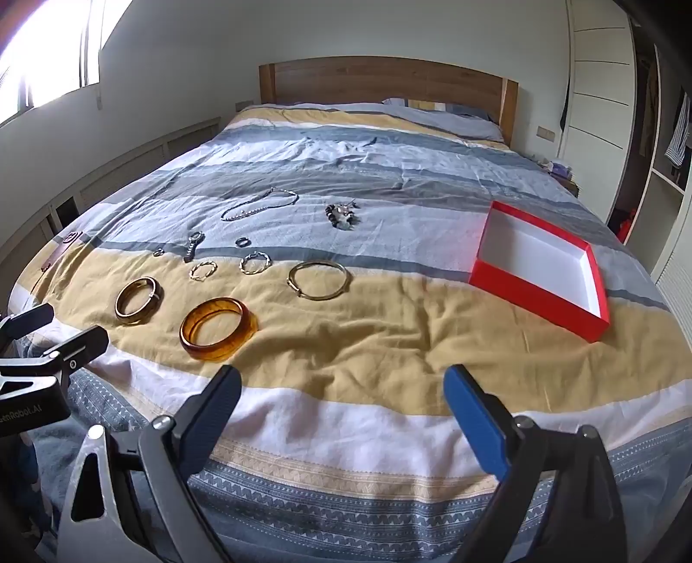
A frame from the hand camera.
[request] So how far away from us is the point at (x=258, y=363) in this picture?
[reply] 21.5 cm.
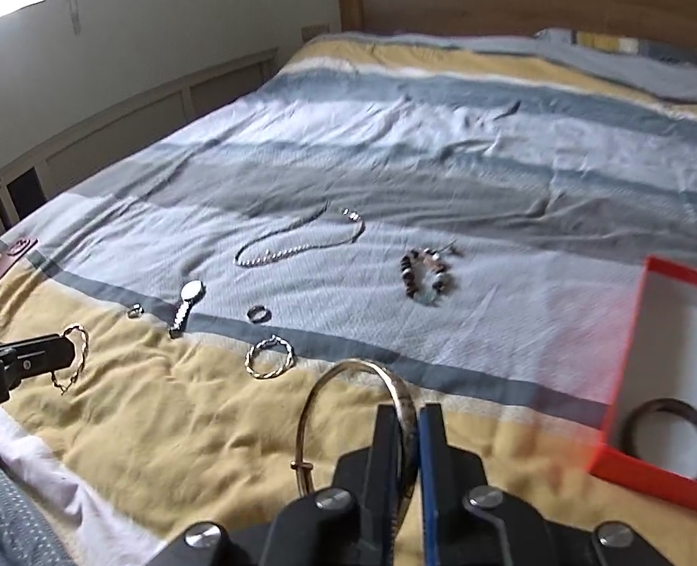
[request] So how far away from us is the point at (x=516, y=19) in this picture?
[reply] 140.6 cm.
